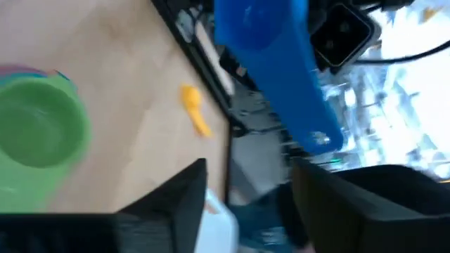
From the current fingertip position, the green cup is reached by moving 143mm to the left, 2mm up and 60mm forward.
